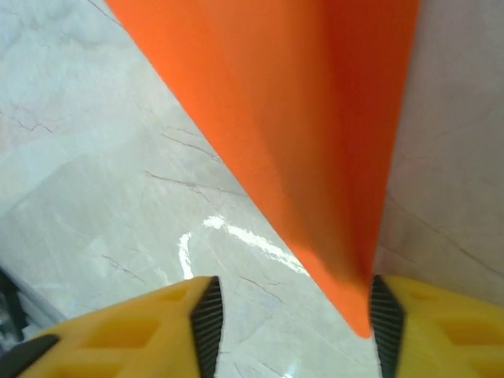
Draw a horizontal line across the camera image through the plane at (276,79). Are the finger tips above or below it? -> below
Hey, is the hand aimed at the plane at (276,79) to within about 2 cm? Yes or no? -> no
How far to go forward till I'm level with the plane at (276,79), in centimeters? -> 2.1 cm
